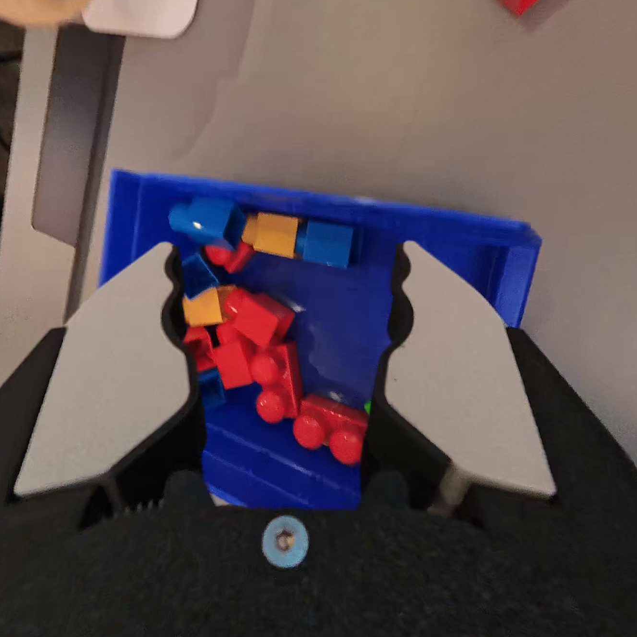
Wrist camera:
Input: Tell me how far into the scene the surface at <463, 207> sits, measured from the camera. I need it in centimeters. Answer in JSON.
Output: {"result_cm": 28.4}
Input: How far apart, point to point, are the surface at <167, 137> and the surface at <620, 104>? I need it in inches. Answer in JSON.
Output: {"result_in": 14.7}
